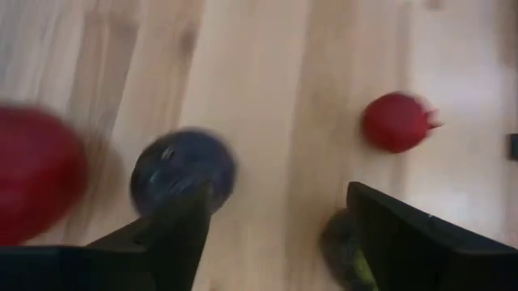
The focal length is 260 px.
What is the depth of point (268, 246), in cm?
19.9
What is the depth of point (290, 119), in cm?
21.5
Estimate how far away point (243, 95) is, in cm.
21.0
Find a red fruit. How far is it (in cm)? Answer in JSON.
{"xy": [32, 174], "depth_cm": 12.7}
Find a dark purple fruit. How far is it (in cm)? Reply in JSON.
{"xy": [184, 170], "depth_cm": 14.2}
